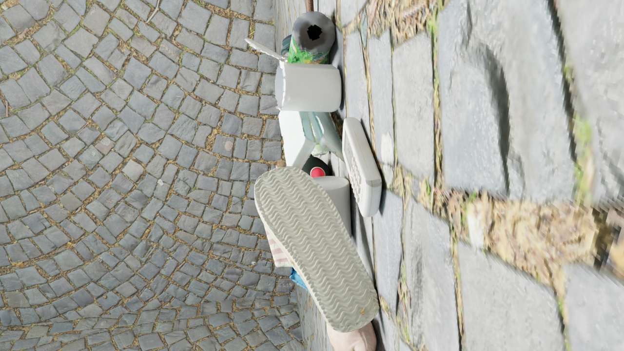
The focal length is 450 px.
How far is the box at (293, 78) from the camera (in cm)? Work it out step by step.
Edges: (244, 40), (338, 69)
Actual size parallel to the image plane: about 15.5 cm
Apparent size = sqrt((338 - 244)^2 + (69 - 40)^2) = 98 px
Depth = focal length * actual size / apparent size = 450 * 15.5 / 98 = 71.2 cm
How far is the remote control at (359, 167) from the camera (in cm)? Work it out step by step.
Edges: (346, 118), (376, 213)
Actual size parallel to the image plane: about 12.8 cm
Apparent size = sqrt((376 - 346)^2 + (213 - 118)^2) = 100 px
Depth = focal length * actual size / apparent size = 450 * 12.8 / 100 = 57.6 cm
